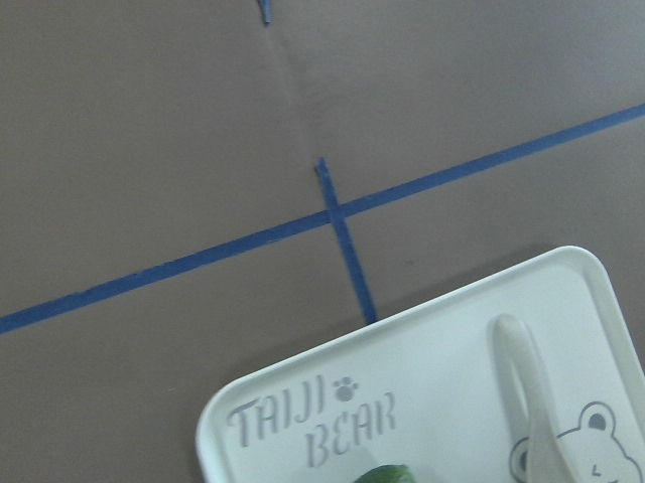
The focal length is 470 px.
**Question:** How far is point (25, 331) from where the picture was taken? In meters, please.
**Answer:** Estimated at 0.26 m.

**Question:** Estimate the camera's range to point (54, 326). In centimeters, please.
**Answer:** Approximately 26 cm.

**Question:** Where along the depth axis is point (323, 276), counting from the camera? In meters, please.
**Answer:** The depth is 0.30 m.

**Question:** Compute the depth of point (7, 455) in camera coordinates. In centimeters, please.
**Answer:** About 25 cm from the camera.

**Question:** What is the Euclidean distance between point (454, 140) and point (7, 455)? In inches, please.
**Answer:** Close to 13 in.

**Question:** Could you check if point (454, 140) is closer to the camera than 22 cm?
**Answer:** No.

